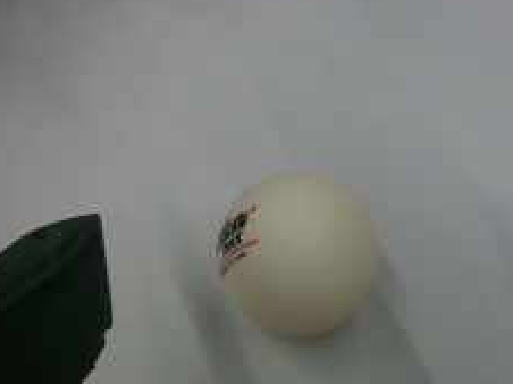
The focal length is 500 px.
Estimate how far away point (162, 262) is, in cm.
13.9
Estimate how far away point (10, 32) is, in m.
0.179
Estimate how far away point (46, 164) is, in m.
0.152
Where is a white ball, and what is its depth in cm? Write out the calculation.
Position in the image: (298, 246)
Endpoints: (242, 195), (356, 310)
Size in pixels = sqrt((356 - 242)^2 + (310 - 195)^2) = 162 px
Actual size ≈ 3.7 cm
Distance = focal length * actual size / size in pixels = 500 * 3.7 / 162 = 11.4 cm
